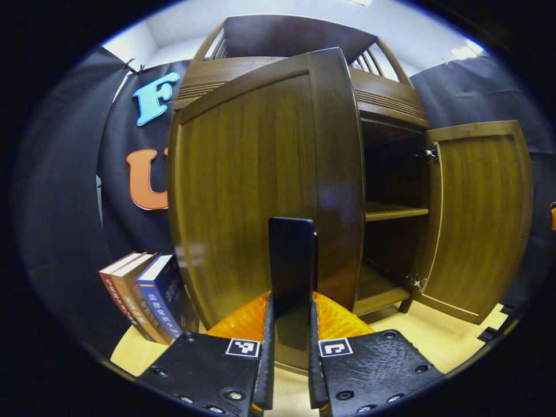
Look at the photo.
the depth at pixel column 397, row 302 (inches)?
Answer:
13.5 in
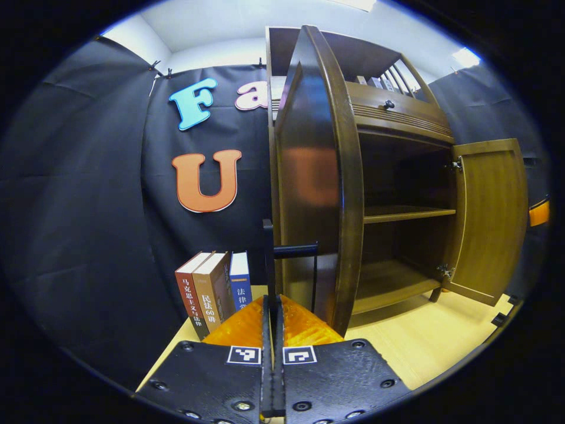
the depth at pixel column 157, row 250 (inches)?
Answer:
27.6 in
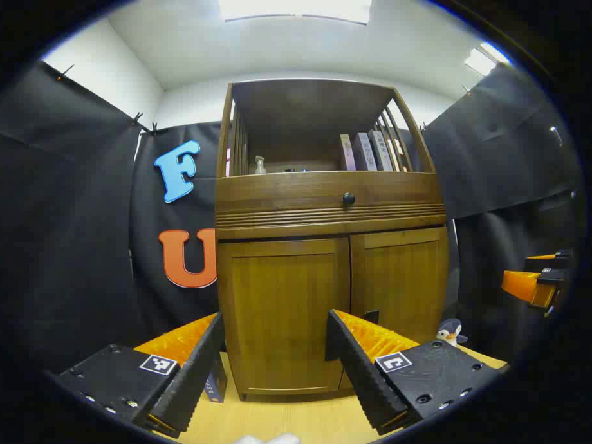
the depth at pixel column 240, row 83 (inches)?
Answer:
18.2 in
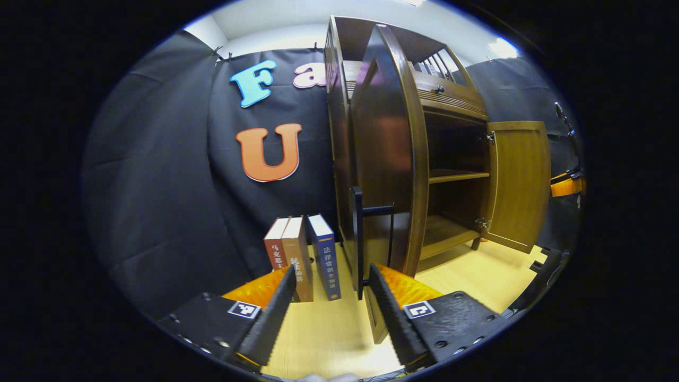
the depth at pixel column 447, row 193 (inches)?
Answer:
26.6 in
